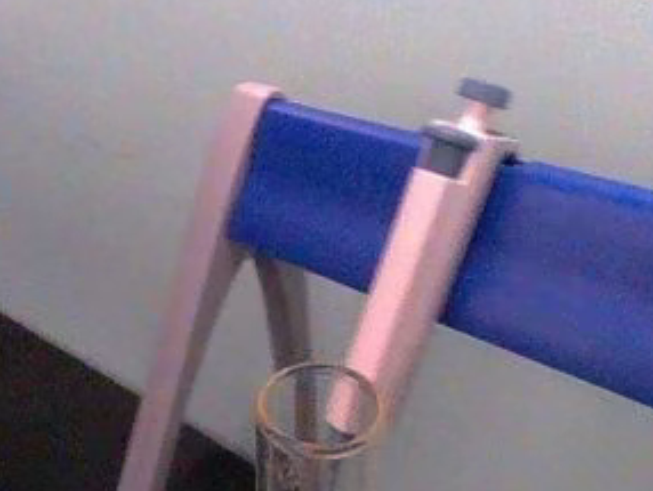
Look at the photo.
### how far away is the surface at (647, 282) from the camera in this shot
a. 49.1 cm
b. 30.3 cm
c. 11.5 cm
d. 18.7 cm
b

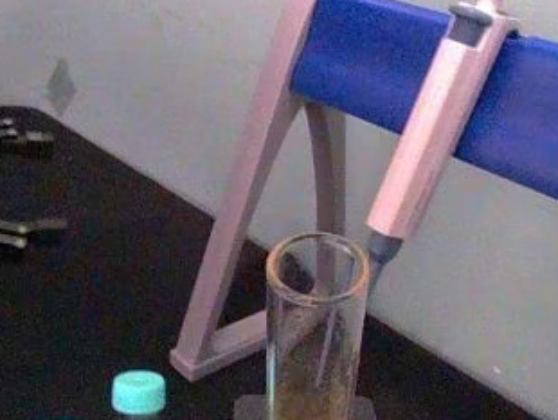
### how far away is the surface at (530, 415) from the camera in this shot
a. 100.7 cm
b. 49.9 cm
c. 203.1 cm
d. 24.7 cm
b

